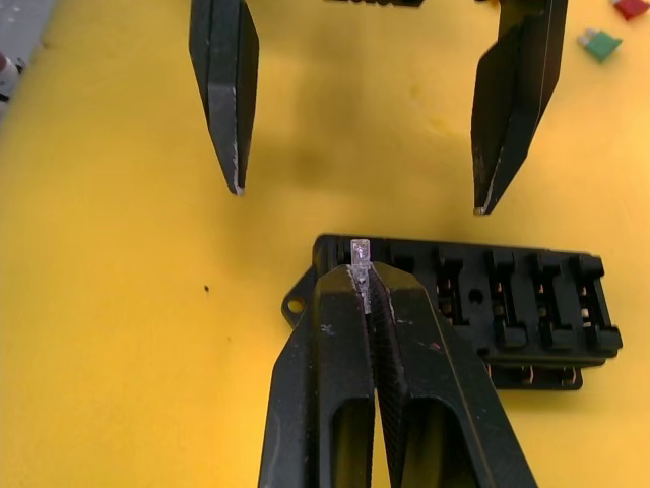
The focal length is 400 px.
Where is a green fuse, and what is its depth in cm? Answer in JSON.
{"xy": [599, 45], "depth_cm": 21.2}
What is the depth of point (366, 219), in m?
0.153
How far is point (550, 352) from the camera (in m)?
0.121
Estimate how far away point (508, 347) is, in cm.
11.8
